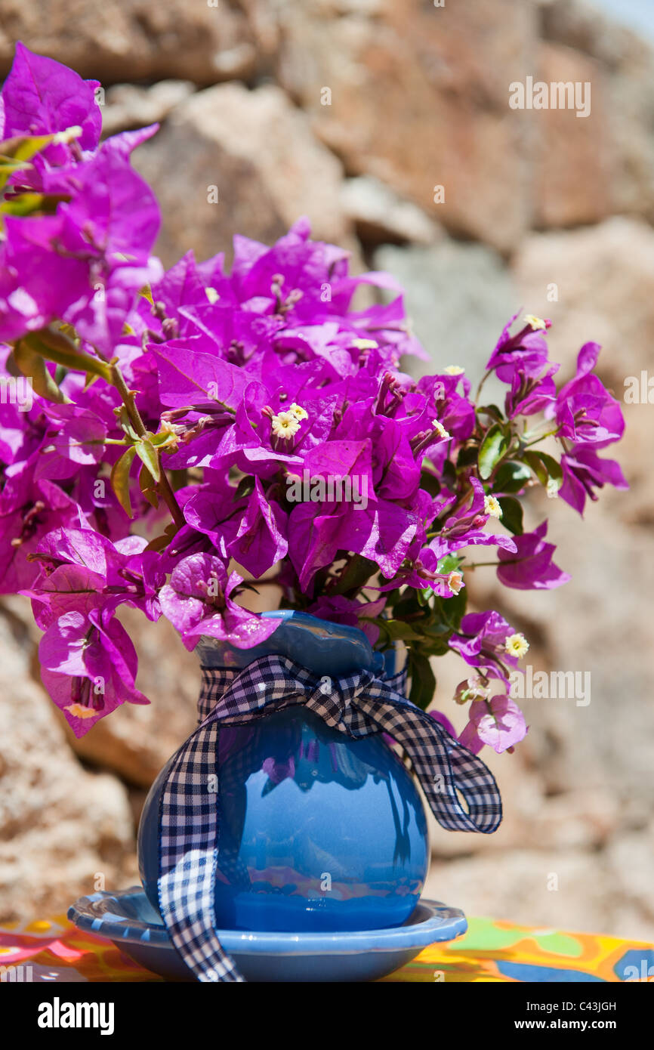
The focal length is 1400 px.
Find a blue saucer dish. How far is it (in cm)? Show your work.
Location: (269, 946)
Edge pixels: (69, 918), (455, 937)
Span in the image = sqrt((455 - 69)**2 + (937 - 918)**2) = 386 px
Actual span ~ 13.1 cm
Depth = focal length * actual span / span in the image = 1400 * 13.1 / 386 = 47.5 cm
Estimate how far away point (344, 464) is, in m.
0.461
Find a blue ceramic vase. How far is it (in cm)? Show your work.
Location: (306, 807)
Edge pixels: (287, 611), (318, 929)
Span in the image = sqrt((318 - 287)**2 + (929 - 611)**2) = 320 px
Actual span ~ 11.1 cm
Depth = focal length * actual span / span in the image = 1400 * 11.1 / 320 = 48.6 cm
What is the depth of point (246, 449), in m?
0.467
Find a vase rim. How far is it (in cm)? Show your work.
Location: (300, 645)
Edge pixels: (198, 645), (382, 653)
Span in the image = sqrt((382 - 198)**2 + (653 - 645)**2) = 184 px
Actual span ~ 6.5 cm
Depth = focal length * actual span / span in the image = 1400 * 6.5 / 184 = 49.5 cm
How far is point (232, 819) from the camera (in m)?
0.480
